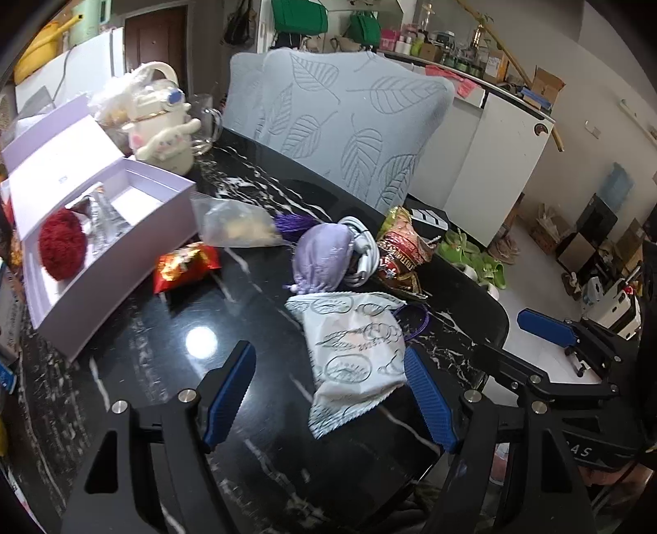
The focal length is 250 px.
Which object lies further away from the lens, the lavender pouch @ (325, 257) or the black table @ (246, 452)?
lavender pouch
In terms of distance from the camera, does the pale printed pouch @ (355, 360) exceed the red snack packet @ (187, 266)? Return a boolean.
false
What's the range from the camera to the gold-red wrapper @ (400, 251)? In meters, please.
0.204
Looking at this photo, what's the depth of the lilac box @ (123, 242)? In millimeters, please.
171
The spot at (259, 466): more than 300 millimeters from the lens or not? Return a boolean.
false
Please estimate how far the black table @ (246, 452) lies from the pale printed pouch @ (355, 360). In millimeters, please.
100
